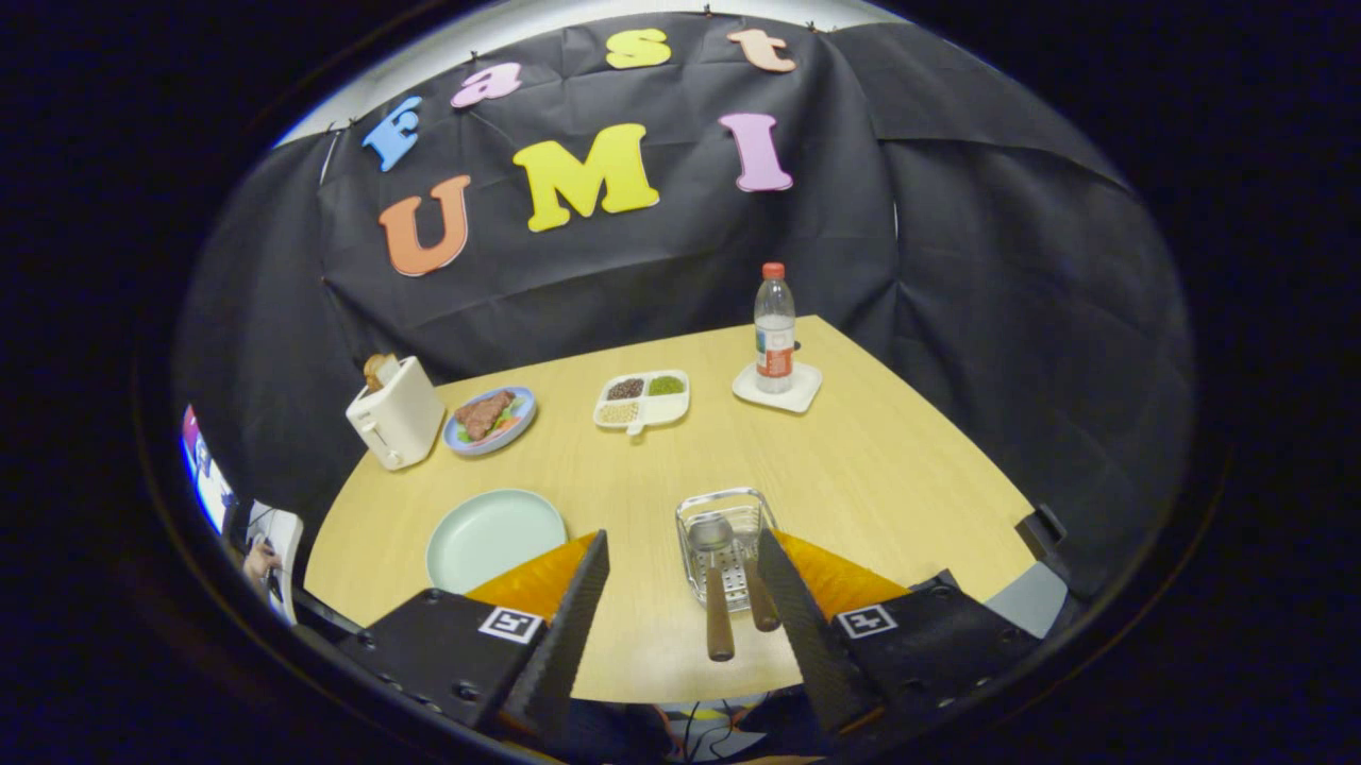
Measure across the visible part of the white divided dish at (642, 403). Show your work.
Actual span ≈ 16.5 cm
Edge pixels: (594, 410), (690, 396)
Span in the image = √((690 − 594)² + (410 − 396)²) = 97 px
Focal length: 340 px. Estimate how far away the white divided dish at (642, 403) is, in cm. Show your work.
Distance from the camera = focal length × actual span / span in the image = 340 × 16.5 / 97 = 57.8 cm
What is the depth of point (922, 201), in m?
0.604
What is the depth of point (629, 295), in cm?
87.0
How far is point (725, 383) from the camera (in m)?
0.609
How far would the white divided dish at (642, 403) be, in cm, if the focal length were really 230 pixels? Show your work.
Distance from the camera = focal length × actual span / span in the image = 230 × 16.5 / 97 = 39.1 cm
